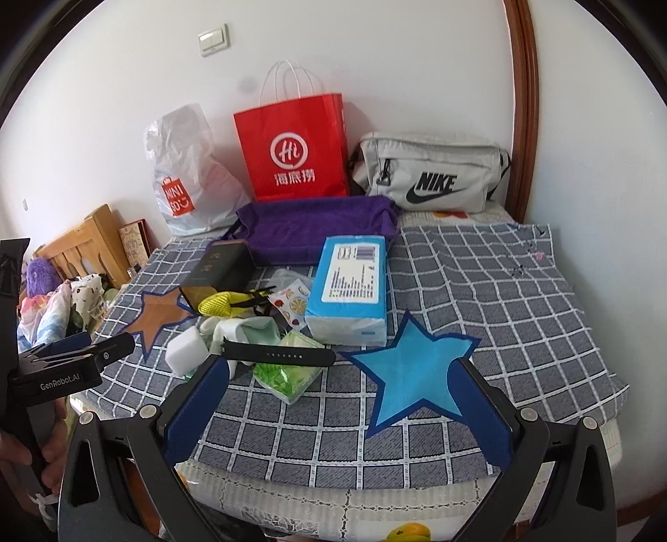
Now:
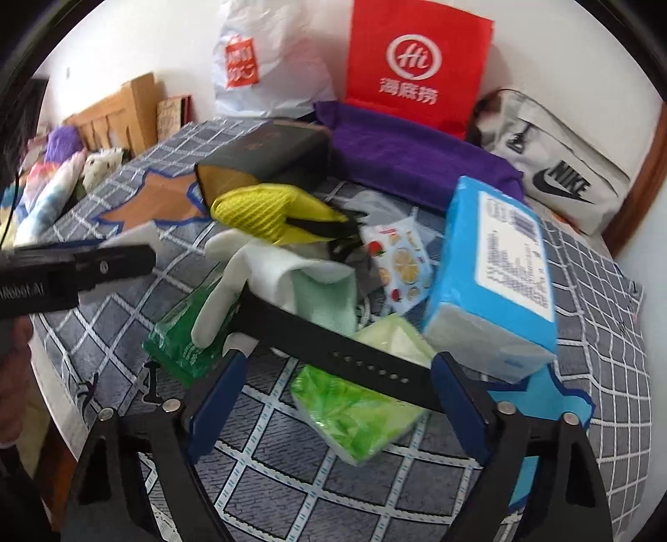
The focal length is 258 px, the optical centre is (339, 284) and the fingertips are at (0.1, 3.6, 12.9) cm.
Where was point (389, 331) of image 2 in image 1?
[292, 339]
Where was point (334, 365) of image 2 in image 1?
[267, 359]
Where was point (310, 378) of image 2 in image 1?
[259, 367]
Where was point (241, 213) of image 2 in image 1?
[211, 309]
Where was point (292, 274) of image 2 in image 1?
[241, 327]
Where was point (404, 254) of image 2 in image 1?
[297, 300]
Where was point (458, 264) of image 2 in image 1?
[314, 296]
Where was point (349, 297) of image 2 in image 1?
[274, 332]
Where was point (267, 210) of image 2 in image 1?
[221, 304]
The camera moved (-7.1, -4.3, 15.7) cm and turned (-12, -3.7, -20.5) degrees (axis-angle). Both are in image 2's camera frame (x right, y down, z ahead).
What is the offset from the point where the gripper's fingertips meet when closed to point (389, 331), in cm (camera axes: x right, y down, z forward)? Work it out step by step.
In image 1: (292, 339)
Lens distortion: small
With the camera's turn undone = (292, 339) rotated by (12, 3.7, 20.5) degrees = (303, 269)
Shift in x = 303 - 389 = -86 px
Pixels from centre = 303 - 339 = -36 px
Depth = (focal length * move right - pixels from centre * move ahead) / shift = (258 * (-7.1) - (-36) * 15.7) / (-86) = (-1831.8 - (-565.2)) / (-86) = -1266.6 / (-86) = 14.7 cm
Right of the camera = (x - centre x) * depth / focal length = (389 - 339) * 14.7 / 258 = 2.8 cm
Down from the camera = (y - centre y) * depth / focal length = (331 - 284) * 14.7 / 258 = 2.7 cm
From the fingertips = (right, down, depth) - fingertips = (2.8, 2.7, 14.7) - (0.1, 3.6, 12.9) = (2.7, -0.9, 1.8) cm
If I closed now, would that point be between the fingertips? no
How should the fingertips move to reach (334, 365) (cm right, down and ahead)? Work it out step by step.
In image 1: (267, 359)
Lens distortion: small
With the camera's turn undone = (267, 359) rotated by (12, 3.7, 20.5) degrees = (275, 278)
Shift in y = 278 - 365 = -87 px
Pixels from centre = 278 - 284 = -6 px
Depth = (focal length * move down - pixels from centre * move ahead) / shift = (258 * (-4.3) - (-6) * 15.7) / (-87) = (-1109.4 - (-94.2)) / (-87) = -1015.2 / (-87) = 11.7 cm
Right of the camera = (x - centre x) * depth / focal length = (334 - 339) * 11.7 / 258 = -0.2 cm
Down from the camera = (y - centre y) * depth / focal length = (365 - 284) * 11.7 / 258 = 3.7 cm
From the fingertips = (right, down, depth) - fingertips = (-0.2, 3.7, 11.7) - (0.1, 3.6, 12.9) = (-0.3, 0.1, -1.2) cm
If I closed now, would that point be between the fingertips? yes
